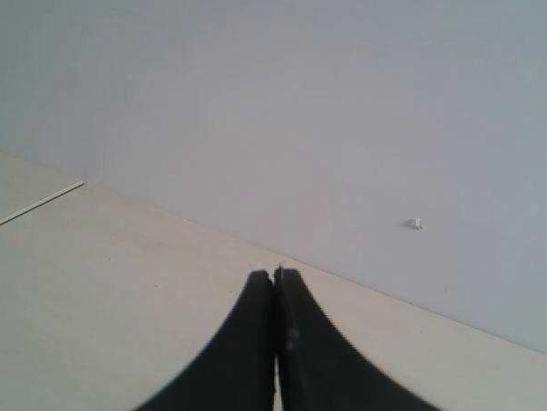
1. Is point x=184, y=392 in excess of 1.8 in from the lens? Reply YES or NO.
YES
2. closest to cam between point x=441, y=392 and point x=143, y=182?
point x=441, y=392
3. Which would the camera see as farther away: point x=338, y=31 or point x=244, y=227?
point x=244, y=227
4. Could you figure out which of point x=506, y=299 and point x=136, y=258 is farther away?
point x=506, y=299
